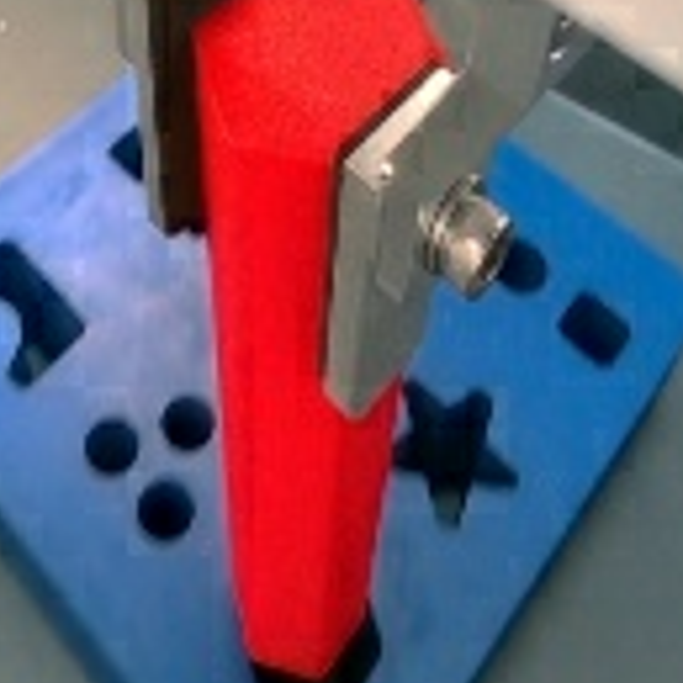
A string stretched from point [2, 18] to the blue board seen at [66, 415] would measure 0.254 m.
A string stretched from point [166, 495] to point [103, 140] would measure 0.127 m.
A string stretched from point [209, 145] to point [2, 664] would measure 0.210 m.
A string stretched from point [489, 415] to point [336, 113] would measure 0.186 m.
Measured from the camera, the blue board seen at [66, 415] is 0.272 m away.
